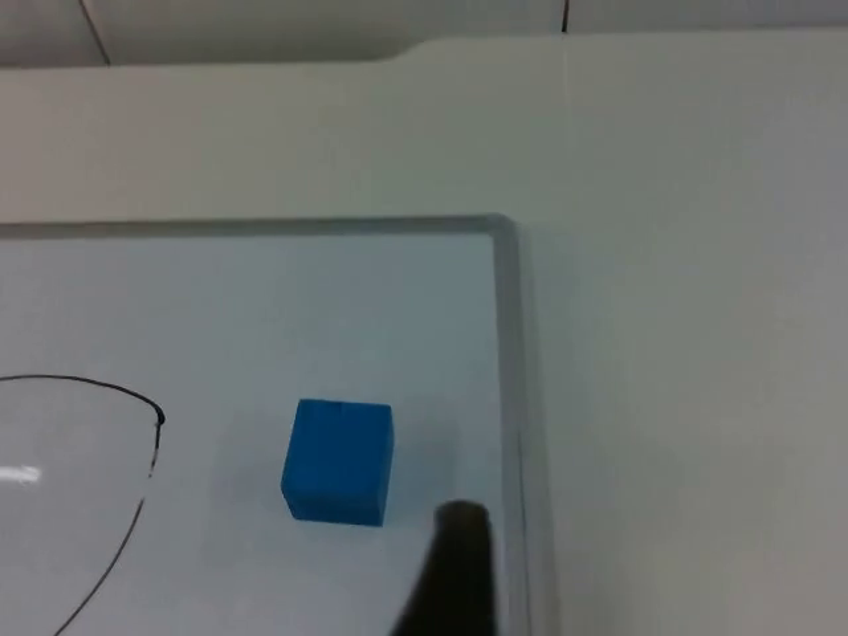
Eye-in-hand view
What does the blue cube measure across?
(a) 35mm (b) 53mm
b
camera to the blue cube distance pls
(a) 402mm (b) 276mm
a
